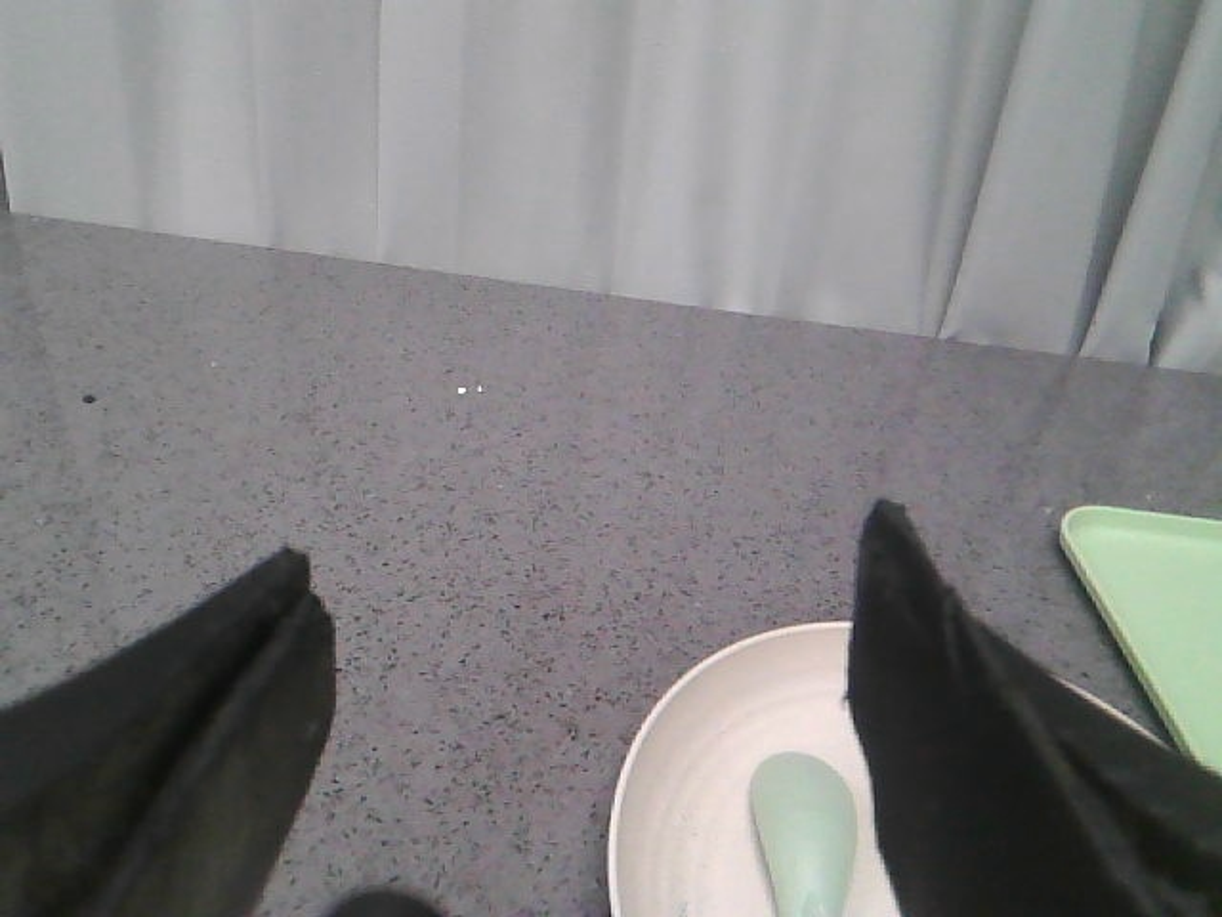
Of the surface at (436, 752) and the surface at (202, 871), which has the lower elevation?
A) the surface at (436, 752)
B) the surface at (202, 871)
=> A
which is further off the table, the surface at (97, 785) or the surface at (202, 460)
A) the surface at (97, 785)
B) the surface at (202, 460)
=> A
